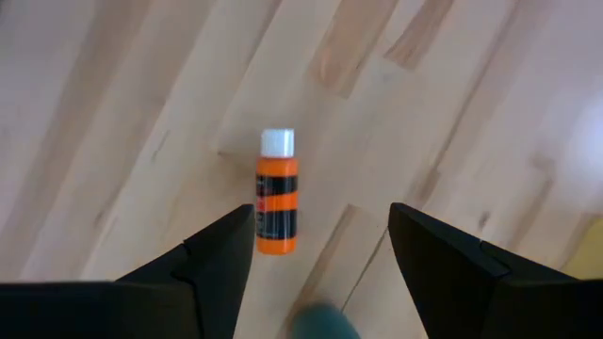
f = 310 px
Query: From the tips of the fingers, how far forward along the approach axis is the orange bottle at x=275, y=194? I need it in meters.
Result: 0.117
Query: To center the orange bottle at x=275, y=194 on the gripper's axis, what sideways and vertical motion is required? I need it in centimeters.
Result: left by 3.0 / down by 4.7
